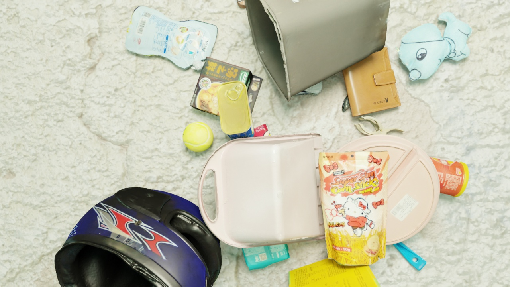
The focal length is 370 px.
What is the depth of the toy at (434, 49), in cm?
76.1
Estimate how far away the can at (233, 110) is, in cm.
70.9
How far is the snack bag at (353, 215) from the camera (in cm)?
68.3
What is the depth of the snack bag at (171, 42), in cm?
81.0
